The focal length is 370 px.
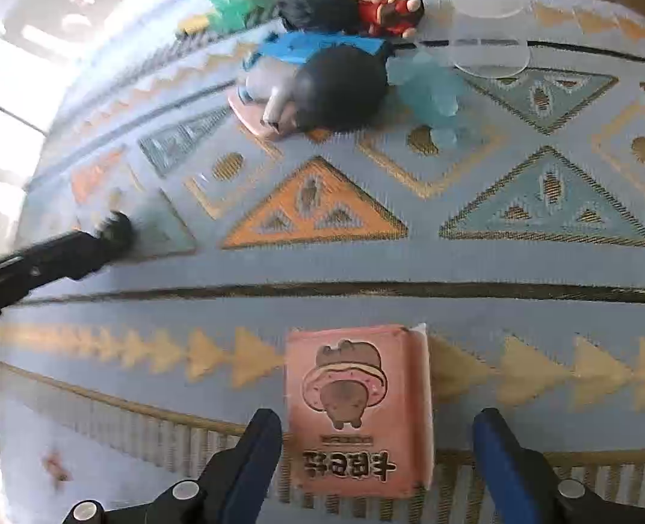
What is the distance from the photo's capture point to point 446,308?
0.126m

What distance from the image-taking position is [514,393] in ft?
0.354

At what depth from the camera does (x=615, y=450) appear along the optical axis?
0.283ft

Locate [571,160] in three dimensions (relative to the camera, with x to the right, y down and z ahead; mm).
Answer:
(97, -45, 121)

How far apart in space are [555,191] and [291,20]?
0.509 ft

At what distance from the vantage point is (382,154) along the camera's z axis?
0.153m

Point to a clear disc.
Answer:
(491, 35)

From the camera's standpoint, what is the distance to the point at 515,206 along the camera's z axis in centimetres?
12.6

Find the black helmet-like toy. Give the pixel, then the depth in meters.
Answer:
(340, 89), 0.136 meters

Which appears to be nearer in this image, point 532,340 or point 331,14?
point 532,340

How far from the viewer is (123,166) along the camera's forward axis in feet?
0.765

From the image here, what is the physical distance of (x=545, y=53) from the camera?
0.138 metres

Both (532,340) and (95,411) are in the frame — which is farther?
(95,411)

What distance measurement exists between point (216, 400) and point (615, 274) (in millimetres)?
171

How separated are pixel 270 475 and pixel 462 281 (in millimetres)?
92

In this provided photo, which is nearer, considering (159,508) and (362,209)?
(159,508)

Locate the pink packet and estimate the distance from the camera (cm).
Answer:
(360, 413), 10.8 cm

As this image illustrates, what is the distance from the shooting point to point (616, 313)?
0.100 meters

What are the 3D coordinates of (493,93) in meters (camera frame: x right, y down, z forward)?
(0.073, -0.079, 0.142)

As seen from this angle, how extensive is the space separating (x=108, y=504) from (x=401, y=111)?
274mm
